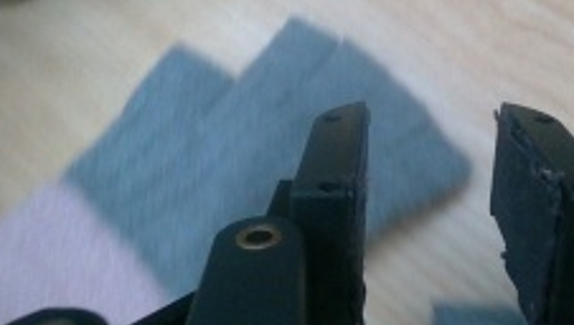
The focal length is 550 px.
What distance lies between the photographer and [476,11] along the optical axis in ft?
0.706

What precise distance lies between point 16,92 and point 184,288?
0.112 metres

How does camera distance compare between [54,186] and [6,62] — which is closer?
[54,186]

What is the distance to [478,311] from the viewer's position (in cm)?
16.0

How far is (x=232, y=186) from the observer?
190 mm

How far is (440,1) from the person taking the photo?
8.67 inches

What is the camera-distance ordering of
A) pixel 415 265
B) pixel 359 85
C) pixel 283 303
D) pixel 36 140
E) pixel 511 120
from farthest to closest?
pixel 36 140, pixel 359 85, pixel 415 265, pixel 511 120, pixel 283 303

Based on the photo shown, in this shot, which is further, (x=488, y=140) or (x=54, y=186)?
(x=54, y=186)

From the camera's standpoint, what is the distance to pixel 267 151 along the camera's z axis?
193mm

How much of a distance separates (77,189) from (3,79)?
6.4cm

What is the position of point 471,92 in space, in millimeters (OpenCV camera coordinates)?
(70, -26, 200)

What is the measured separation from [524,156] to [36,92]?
7.97 inches

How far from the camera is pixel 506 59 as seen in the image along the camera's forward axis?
203 millimetres

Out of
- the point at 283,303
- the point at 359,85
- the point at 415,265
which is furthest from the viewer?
the point at 359,85

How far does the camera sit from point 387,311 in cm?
17.2

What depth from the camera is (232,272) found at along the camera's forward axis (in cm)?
6.8

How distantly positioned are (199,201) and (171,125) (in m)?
0.032

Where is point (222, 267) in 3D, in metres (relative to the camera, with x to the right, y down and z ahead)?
(-0.007, 0.013, 0.070)

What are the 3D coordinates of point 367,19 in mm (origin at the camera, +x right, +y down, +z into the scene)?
(33, -59, 223)

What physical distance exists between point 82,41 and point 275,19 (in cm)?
8.0

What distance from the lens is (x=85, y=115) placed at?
0.224 m

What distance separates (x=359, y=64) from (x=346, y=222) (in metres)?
0.138

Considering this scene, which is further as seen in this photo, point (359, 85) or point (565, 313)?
point (359, 85)
